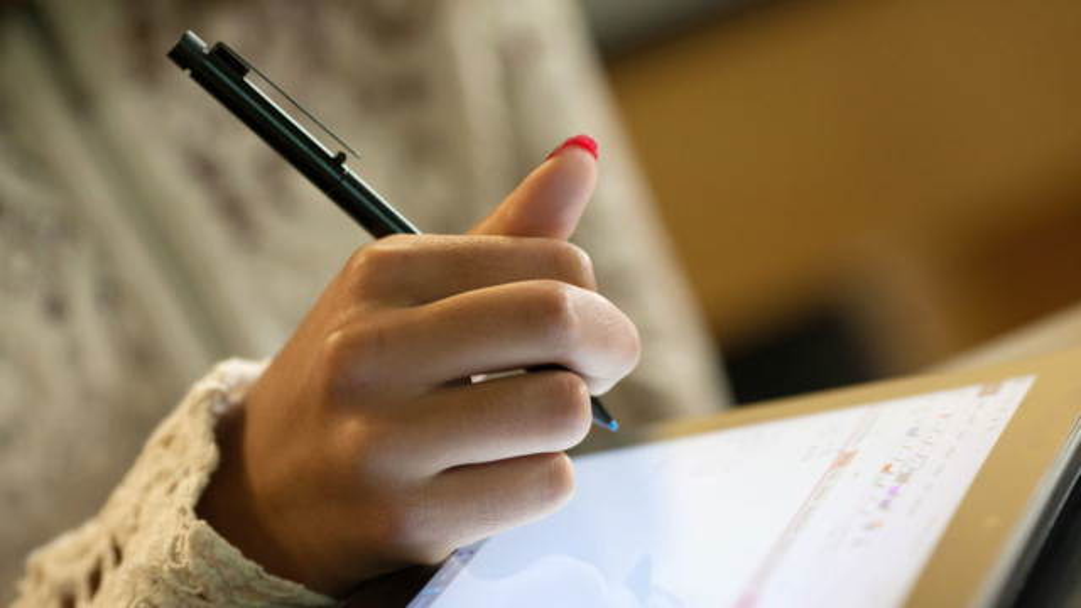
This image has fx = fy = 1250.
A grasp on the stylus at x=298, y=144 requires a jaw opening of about 1 centimetre.
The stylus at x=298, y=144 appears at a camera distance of 30 centimetres.
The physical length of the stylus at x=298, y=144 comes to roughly 14 centimetres.
